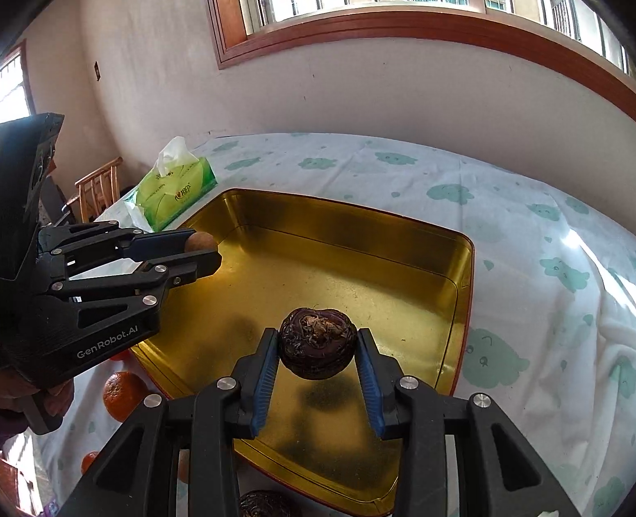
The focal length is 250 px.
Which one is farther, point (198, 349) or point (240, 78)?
point (240, 78)

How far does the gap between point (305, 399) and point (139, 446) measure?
0.111m

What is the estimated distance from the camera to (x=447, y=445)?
10.4 centimetres

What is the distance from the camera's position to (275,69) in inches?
21.84

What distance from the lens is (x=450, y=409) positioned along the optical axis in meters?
0.063

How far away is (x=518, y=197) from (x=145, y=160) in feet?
6.894

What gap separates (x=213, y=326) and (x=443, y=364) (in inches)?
6.81

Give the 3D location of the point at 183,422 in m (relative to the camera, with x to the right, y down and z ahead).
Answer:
(-0.042, 0.050, 0.058)

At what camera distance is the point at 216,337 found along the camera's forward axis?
0.586 feet

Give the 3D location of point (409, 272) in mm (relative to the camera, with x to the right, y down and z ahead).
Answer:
(76, 11, 199)

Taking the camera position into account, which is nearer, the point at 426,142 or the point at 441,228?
the point at 441,228

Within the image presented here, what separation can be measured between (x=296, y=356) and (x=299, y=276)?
114mm

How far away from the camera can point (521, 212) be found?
9.56 inches

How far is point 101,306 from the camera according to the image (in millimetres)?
81

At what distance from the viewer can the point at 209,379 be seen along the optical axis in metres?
0.153

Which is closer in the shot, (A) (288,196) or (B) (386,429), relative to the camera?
(B) (386,429)

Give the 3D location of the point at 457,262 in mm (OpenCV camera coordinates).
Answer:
(104, 2, 168)

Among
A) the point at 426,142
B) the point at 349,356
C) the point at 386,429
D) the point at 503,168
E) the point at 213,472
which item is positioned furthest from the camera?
the point at 426,142

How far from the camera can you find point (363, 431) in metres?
0.120

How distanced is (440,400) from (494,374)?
109 millimetres

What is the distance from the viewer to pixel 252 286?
211mm

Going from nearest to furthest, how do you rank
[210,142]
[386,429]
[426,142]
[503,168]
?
[386,429]
[503,168]
[426,142]
[210,142]

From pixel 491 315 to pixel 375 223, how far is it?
11.8cm
